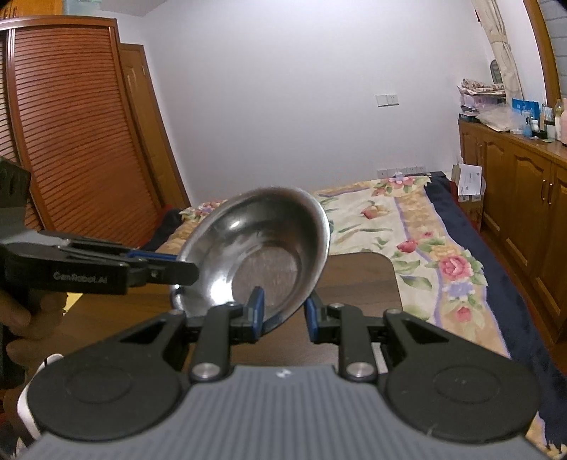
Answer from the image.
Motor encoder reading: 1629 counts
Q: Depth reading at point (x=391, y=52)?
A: 153 centimetres
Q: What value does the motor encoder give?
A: The motor encoder reads 1629 counts.
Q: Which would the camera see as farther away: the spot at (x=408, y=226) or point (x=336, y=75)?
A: point (x=336, y=75)
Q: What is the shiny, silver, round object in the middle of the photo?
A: A metal bowl
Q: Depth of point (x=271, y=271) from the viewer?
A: 19 centimetres
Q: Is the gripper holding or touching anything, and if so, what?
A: The gripper's jaws appear to be holding a metal bowl.
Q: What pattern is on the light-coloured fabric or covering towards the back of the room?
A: It has a floral pattern with pink flowers and green leaves.
